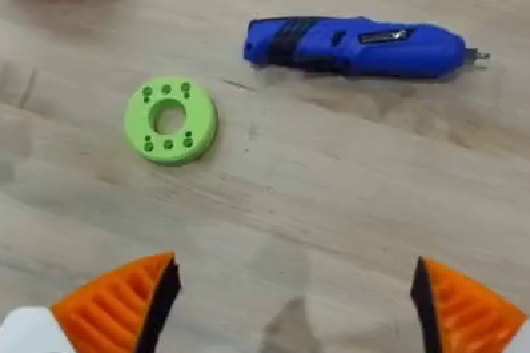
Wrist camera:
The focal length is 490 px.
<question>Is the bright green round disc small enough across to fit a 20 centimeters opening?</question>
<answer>yep</answer>
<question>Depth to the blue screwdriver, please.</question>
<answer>44.4 centimeters</answer>
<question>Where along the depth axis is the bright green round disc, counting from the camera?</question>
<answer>46.7 centimeters</answer>
